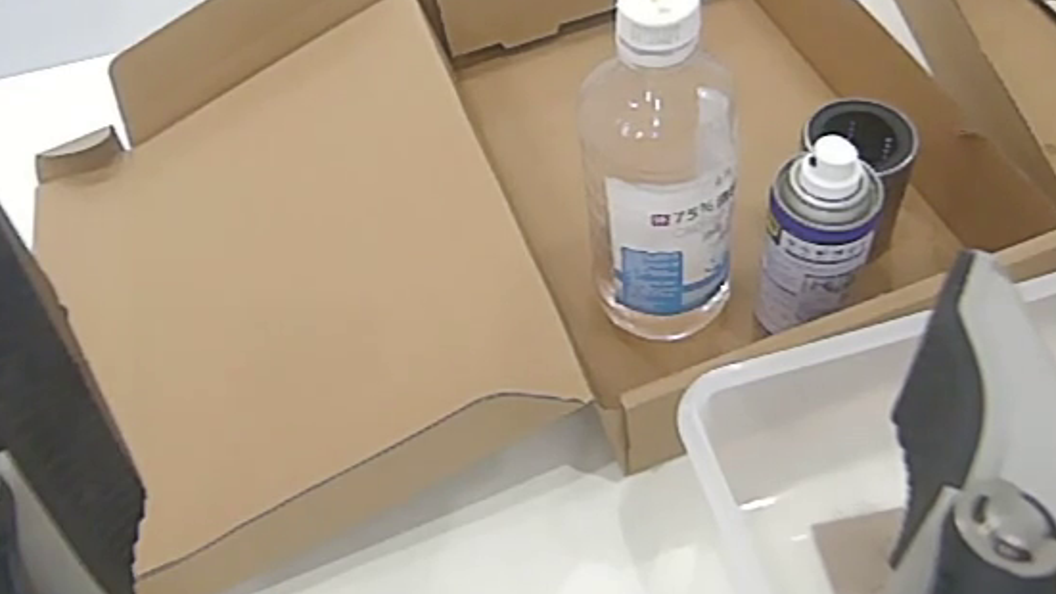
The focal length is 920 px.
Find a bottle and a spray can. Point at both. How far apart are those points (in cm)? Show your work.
Bottle: at (658, 121), depth ≈ 35.1 cm
Spray can: at (828, 205), depth ≈ 36.3 cm
Offset across the image ≈ 7.7 cm
Depth offset = 36.3 - 35.1 = 1.2 cm
Total distance = sqrt(offset across the image^2 + depth offset^2) = sqrt(7.7^2 + 1.2^2) = 7.8 cm
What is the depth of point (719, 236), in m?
0.398
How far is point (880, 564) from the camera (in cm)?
36.6
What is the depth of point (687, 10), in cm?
32.3
